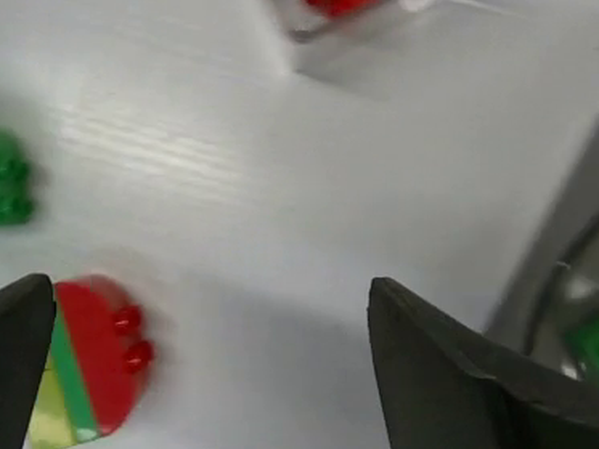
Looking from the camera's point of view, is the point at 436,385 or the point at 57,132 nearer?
the point at 436,385

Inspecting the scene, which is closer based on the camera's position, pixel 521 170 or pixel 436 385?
pixel 436 385

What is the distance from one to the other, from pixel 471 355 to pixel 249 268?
17.8 centimetres

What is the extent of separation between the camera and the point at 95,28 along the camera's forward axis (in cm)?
26.4

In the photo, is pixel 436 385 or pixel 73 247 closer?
pixel 436 385

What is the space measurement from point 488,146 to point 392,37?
2.39 inches

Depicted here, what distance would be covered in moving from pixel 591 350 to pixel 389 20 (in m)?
0.153

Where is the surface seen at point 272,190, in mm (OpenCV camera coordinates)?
(-12, -15, 269)

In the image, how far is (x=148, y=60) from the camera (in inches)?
10.44

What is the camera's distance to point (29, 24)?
26.3 centimetres

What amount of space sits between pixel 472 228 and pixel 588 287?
53mm

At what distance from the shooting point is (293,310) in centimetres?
27.1

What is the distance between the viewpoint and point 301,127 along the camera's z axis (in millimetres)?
268

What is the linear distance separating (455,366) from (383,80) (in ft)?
0.632

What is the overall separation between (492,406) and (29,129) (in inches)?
9.46

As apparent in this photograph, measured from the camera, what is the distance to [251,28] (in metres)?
0.266

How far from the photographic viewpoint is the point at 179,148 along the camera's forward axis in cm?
26.7

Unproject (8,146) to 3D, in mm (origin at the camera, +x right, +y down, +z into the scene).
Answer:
(-121, -33, 251)

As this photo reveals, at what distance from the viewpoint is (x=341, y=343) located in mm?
272

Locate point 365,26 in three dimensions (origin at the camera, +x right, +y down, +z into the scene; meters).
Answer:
(0.027, -0.084, 0.268)

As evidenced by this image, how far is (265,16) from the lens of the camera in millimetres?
266
